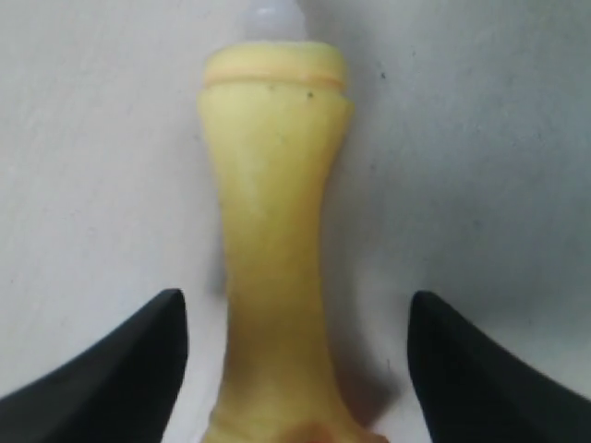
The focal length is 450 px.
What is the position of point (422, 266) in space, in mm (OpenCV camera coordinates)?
(37, 19, 130)

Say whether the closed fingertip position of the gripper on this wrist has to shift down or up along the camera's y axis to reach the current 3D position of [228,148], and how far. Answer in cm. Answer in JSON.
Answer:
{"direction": "up", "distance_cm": 4.4}

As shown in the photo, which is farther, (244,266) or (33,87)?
(33,87)

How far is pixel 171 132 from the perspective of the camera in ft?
0.467

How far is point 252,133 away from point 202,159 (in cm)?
3.9

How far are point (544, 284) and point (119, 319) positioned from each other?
4.87 inches

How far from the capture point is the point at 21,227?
14.7 cm

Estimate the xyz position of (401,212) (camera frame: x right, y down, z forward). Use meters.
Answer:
(0.031, 0.004, 0.132)

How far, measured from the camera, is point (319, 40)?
0.138m

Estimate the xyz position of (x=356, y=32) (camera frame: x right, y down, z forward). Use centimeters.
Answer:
(1.9, -5.0, 13.7)

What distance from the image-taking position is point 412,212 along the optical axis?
13.1 cm

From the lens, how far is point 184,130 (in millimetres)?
142

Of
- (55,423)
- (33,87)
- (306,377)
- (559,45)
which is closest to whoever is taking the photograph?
(55,423)

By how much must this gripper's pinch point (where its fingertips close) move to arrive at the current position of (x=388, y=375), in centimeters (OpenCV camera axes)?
(2.5, 1.7, 1.0)

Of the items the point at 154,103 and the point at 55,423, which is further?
the point at 154,103

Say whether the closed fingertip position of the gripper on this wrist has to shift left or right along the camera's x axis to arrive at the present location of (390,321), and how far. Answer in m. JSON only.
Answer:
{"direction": "right", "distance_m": 0.026}

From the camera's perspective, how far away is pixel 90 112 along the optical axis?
0.481 feet

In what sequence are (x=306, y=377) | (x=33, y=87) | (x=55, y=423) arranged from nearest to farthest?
(x=55, y=423), (x=306, y=377), (x=33, y=87)

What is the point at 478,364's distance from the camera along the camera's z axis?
8.2cm

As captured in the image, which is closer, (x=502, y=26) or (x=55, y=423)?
(x=55, y=423)

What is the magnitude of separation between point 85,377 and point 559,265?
0.389ft

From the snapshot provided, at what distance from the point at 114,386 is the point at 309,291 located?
50 mm

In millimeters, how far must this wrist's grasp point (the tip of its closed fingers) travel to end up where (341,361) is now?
22

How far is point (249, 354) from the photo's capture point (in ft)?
0.353

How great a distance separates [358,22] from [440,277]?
79 millimetres

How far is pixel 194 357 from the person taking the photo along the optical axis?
137 millimetres

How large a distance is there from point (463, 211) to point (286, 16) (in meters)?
0.078
